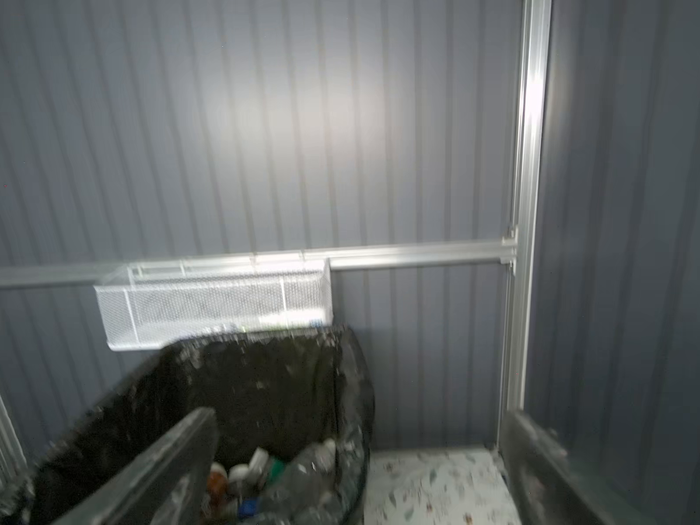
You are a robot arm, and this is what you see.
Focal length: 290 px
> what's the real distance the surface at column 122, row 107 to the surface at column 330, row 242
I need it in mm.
443
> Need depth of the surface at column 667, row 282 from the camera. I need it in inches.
11.9
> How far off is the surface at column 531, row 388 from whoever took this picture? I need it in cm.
59.6
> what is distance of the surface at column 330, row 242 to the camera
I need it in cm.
60.2
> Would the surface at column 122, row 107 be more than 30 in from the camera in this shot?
no
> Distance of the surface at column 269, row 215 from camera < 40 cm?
no
